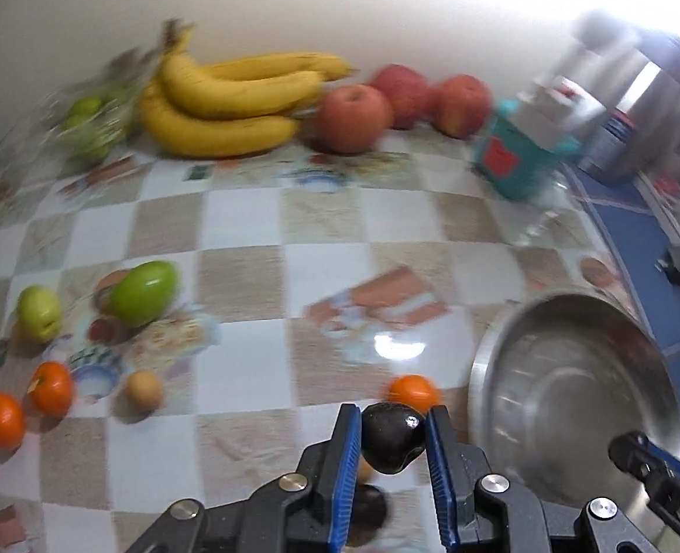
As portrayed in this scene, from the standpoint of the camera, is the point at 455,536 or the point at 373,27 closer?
the point at 455,536

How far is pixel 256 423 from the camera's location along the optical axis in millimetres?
201

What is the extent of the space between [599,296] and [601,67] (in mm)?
371

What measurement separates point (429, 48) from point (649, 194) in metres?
0.474

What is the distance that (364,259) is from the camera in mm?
275

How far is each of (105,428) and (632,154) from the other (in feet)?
2.195

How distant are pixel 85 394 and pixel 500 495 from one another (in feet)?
0.828

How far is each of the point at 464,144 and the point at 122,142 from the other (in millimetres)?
392

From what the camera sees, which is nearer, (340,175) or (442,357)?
(442,357)

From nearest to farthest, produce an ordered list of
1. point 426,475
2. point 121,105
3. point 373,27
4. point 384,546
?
point 384,546 → point 426,475 → point 121,105 → point 373,27

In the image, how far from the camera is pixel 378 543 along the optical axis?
0.167 meters

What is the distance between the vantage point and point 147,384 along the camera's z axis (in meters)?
0.187

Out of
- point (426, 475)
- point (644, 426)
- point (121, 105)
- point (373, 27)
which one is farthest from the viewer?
point (373, 27)

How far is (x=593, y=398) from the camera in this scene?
231 mm

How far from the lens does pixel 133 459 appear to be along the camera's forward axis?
17.7 cm

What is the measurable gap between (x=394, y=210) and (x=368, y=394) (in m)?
0.162

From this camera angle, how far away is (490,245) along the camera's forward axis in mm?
301

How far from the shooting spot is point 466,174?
0.356 m

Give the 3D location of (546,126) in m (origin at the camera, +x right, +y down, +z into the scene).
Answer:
(0.170, -0.135, 0.252)

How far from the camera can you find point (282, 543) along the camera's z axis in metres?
0.054

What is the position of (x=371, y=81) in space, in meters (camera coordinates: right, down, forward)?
(0.028, -0.221, 0.363)

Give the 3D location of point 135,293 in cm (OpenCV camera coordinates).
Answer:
(-13.3, 0.7, 20.6)

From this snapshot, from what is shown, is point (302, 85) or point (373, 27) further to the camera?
point (373, 27)
